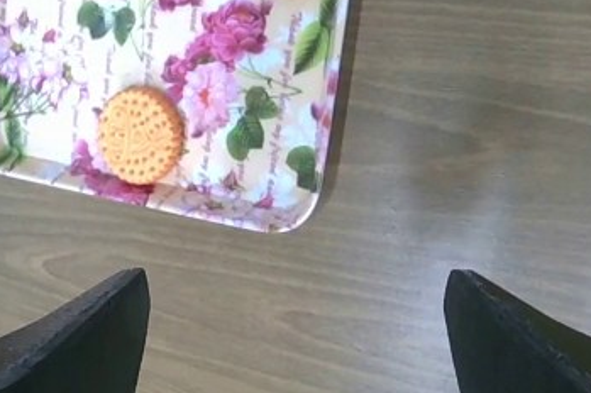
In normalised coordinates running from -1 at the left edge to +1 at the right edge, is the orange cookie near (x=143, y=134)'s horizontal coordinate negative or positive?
negative
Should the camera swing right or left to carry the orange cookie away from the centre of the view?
right
